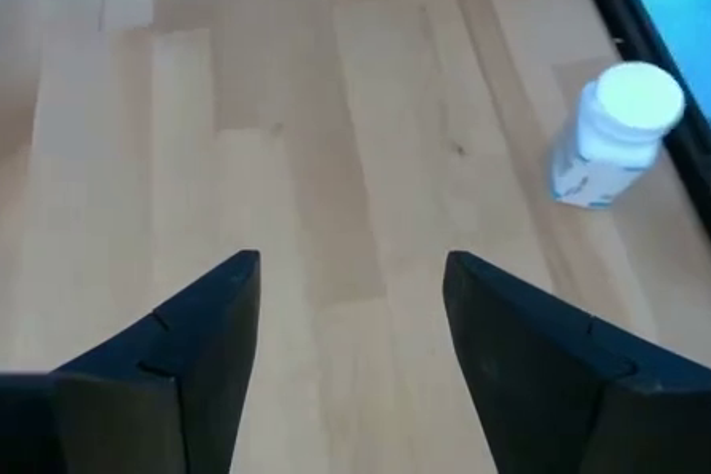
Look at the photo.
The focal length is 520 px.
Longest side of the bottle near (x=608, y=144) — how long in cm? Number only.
8.6
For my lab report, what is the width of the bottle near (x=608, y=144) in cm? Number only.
4.4
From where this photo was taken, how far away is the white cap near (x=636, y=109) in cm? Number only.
24.7
